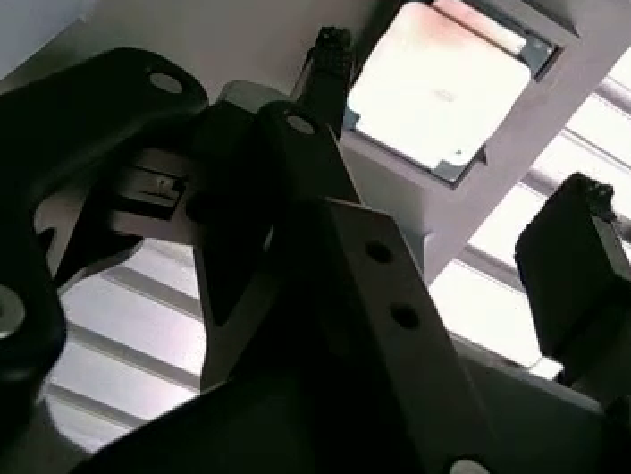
Input: need width of the cpu at (437, 84)
(in inches)
Output: Around 1.7 inches, I'd say.
Input: Quick one: depth of the cpu at (437, 84) in inches?
Output: About 8.0 inches.
